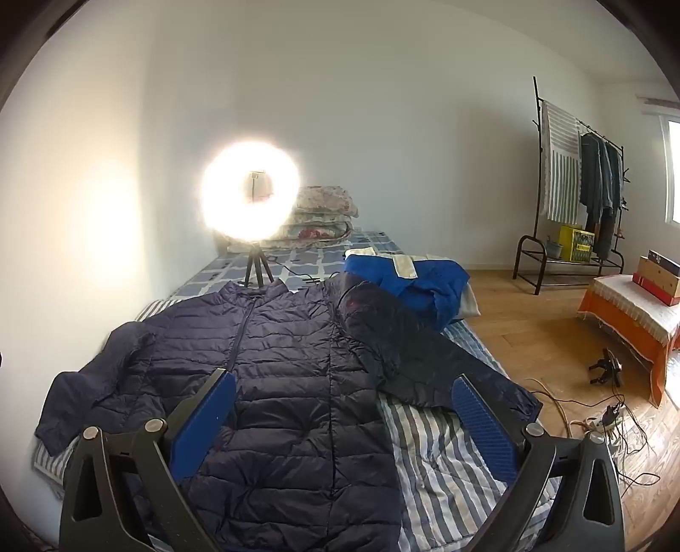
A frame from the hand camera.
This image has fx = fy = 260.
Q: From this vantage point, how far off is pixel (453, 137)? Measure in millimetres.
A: 1448
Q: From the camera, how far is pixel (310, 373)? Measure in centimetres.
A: 42.0
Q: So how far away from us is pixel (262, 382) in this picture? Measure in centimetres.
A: 39.3
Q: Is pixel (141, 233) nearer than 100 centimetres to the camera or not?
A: yes
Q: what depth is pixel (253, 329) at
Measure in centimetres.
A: 54.1
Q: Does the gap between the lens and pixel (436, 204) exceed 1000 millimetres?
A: yes
